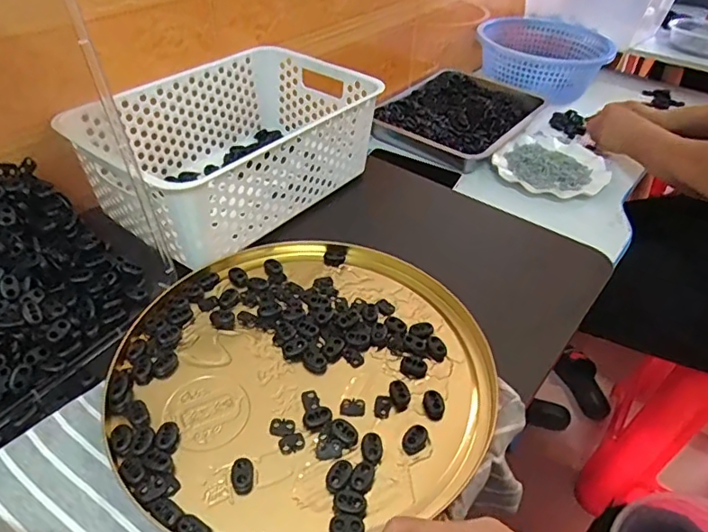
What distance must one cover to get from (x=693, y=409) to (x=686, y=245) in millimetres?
328

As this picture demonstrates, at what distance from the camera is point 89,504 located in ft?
1.145

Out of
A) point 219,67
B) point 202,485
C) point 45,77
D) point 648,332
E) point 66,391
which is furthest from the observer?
point 648,332

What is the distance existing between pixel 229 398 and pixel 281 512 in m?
0.099

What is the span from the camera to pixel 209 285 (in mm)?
502

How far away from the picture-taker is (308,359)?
43.6 cm

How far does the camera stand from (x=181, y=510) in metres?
0.344

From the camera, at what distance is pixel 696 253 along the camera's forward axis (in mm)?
767

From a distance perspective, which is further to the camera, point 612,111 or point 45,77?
point 612,111

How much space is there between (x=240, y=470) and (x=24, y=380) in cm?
18.5

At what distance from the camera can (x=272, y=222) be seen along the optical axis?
577mm

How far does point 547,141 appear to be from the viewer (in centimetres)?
97.0

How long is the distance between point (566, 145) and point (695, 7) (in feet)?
3.107

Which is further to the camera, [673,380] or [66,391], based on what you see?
[673,380]

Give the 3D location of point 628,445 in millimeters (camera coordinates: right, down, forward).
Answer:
(523, 343, 1013)

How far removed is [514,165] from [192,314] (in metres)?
0.629

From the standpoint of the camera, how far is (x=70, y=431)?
1.273 feet

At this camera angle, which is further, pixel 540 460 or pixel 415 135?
pixel 540 460

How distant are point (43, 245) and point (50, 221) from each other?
1.01 inches

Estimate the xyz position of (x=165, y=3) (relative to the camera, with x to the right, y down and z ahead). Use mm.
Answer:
(-205, -285, 577)

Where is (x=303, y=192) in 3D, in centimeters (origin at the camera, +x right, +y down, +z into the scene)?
(-5.6, -8.1, 58.7)

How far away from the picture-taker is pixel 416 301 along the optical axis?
49.6 centimetres

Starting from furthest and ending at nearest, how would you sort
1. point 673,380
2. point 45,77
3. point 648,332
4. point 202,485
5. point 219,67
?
1. point 673,380
2. point 648,332
3. point 219,67
4. point 45,77
5. point 202,485
